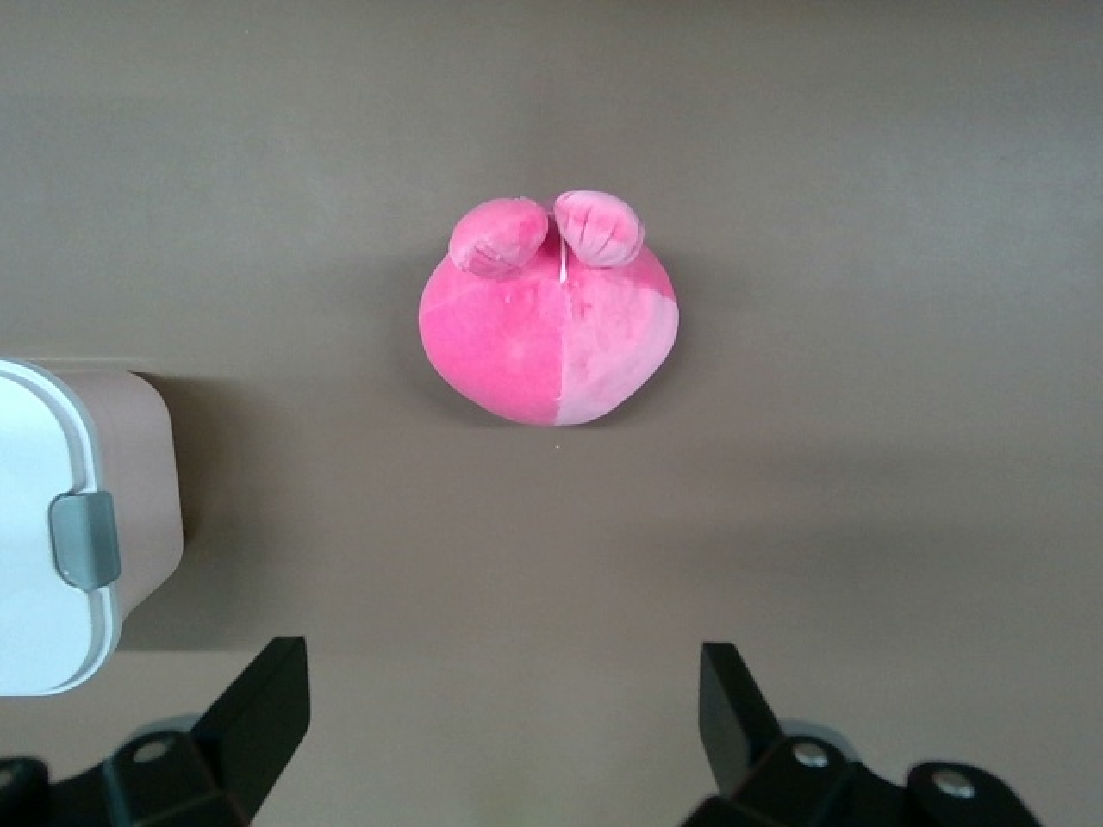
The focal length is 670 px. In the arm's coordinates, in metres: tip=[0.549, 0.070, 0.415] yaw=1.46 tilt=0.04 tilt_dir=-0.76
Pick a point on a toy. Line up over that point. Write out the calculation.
Toy: at (548, 309)
Spot straight below the gripper: (550, 412)
Error right in the image ≈ 0.004 m
Error up in the image ≈ 0.087 m
Image right, in the arm's axes = (cos(yaw), sin(yaw)) = (cos(1.46), sin(1.46)) = (0.111, 0.994)
Image up, in the arm's axes = (-sin(yaw), cos(yaw)) = (-0.994, 0.111)
Move = error right × image right + error up × image up = 0.004 × (0.111, 0.994) + 0.087 × (-0.994, 0.111) = (-0.086, 0.014) m
Goal = tip + move = (0.549, 0.070) + (-0.086, 0.014) = (0.463, 0.084) m
Distance to move = √((-0.086)² + 0.014²) = 0.087 m
Lined up before the move (within 0.02 m)? 0.087 ≥ 0.02, so no
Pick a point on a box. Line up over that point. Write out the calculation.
Box: at (90, 495)
Spot straight below the gripper: (550, 412)
Error right in the image ≈ -0.303 m
Error up in the image ≈ -0.030 m
Image right, in the arm's axes = (cos(yaw), sin(yaw)) = (cos(1.46), sin(1.46)) = (0.111, 0.994)
Image up, in the arm's axes = (-sin(yaw), cos(yaw)) = (-0.994, 0.111)
Move = error right × image right + error up × image up = -0.303 × (0.111, 0.994) + (-0.030) × (-0.994, 0.111) = (-0.004, -0.305) m
Goal = tip + move = (0.549, 0.070) + (-0.004, -0.305) = (0.545, -0.235) m
Distance to move = √((-0.004)² + (-0.305)²) = 0.305 m
Lined up before the move (within 0.02 m)? 0.305 ≥ 0.02, so no
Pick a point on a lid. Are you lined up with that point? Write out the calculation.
Lid: at (59, 541)
Spot straight below the gripper: (550, 412)
Error right in the image ≈ -0.323 m
Error up in the image ≈ -0.059 m
Image right, in the arm's axes = (cos(yaw), sin(yaw)) = (cos(1.46), sin(1.46)) = (0.111, 0.994)
Image up, in the arm's axes = (-sin(yaw), cos(yaw)) = (-0.994, 0.111)
Move = error right × image right + error up × image up = -0.323 × (0.111, 0.994) + (-0.059) × (-0.994, 0.111) = (0.023, -0.328) m
Goal = tip + move = (0.549, 0.070) + (0.023, -0.328) = (0.572, -0.258) m
Distance to move = √(0.023² + (-0.328)²) = 0.329 m
Lined up (within 0.02 m)? 0.329 ≥ 0.02, so no
